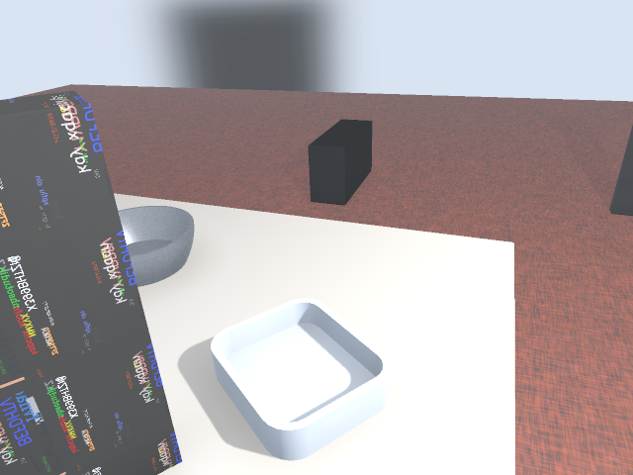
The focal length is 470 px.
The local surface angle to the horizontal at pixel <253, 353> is 0 degrees.
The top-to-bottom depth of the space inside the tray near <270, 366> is 21 millimetres.
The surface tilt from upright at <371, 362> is 0 degrees.
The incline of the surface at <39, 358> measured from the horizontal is 90 degrees.
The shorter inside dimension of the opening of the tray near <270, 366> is 88 millimetres.
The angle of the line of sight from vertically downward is 62 degrees.
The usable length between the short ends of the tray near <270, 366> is 104 millimetres.
